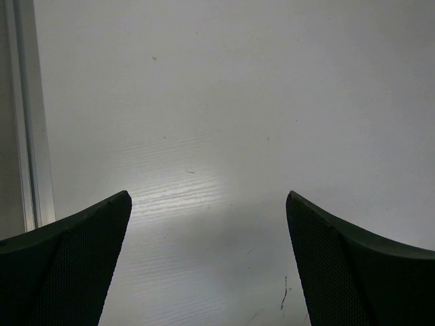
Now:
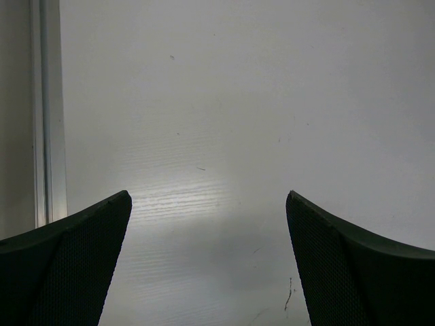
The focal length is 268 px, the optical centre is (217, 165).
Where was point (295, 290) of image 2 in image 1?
[290, 288]
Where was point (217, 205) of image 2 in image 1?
[208, 207]
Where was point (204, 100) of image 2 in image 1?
[191, 100]
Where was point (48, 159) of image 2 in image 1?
[34, 168]
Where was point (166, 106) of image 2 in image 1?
[153, 108]
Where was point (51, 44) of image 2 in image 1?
[30, 49]
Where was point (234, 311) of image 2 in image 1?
[231, 312]
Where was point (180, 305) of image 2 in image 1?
[176, 310]
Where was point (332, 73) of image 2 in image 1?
[321, 65]
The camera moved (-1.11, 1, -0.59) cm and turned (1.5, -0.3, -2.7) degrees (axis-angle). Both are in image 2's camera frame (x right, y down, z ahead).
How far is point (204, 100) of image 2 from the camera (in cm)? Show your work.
In image 1: (191, 100)
Lens distortion: small
With the camera's turn undone = (191, 100) rotated by (-1.5, 0.3, 2.7) degrees = (195, 106)
Parallax in x = 195 - 204 = -9 px, too small to triangulate
Depth ≈ 37.1 cm
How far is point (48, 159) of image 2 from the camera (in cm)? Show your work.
In image 1: (34, 168)
Lens distortion: small
With the camera's turn undone = (34, 168) rotated by (-1.5, 0.3, 2.7) degrees = (36, 166)
Parallax in x = 36 - 48 = -12 px
Pixels from centre = 36 - 217 = -181 px
Depth = (focal length × move right - pixels from centre × move ahead) / parallax = (268 × (-1.11) - (-181) × (-0.59)) / (-12) = (-297.48 - 106.79) / (-12) = -404.27 / (-12) = 33.7 cm
